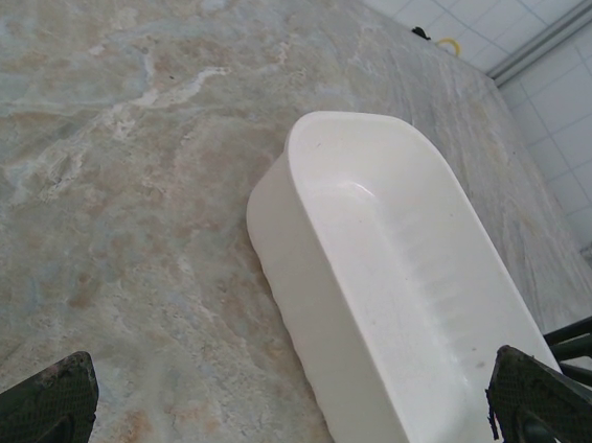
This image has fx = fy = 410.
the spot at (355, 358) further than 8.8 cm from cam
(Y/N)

Y

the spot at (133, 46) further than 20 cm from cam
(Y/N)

Y

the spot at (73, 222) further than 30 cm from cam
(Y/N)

N

